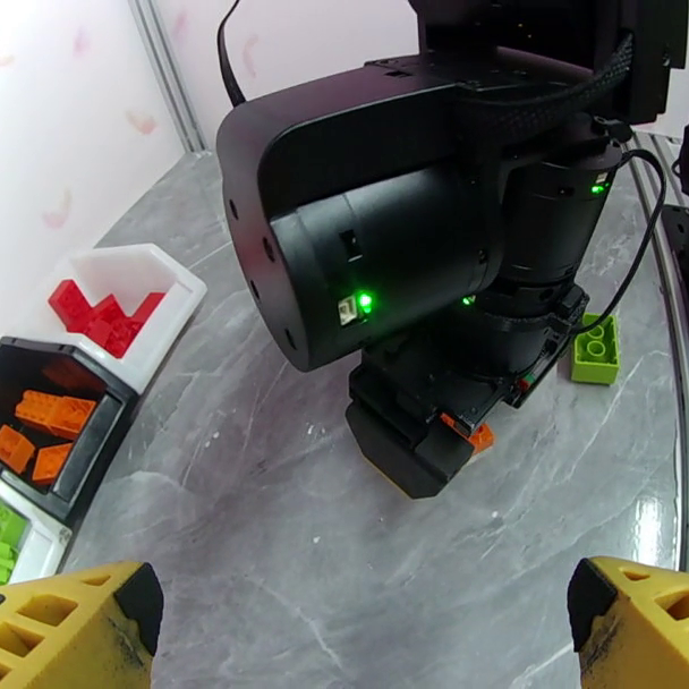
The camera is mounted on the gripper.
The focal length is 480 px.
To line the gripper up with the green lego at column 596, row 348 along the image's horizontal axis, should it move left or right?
right
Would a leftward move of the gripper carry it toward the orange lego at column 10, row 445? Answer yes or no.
yes
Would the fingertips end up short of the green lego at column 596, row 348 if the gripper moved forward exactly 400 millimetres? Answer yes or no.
no
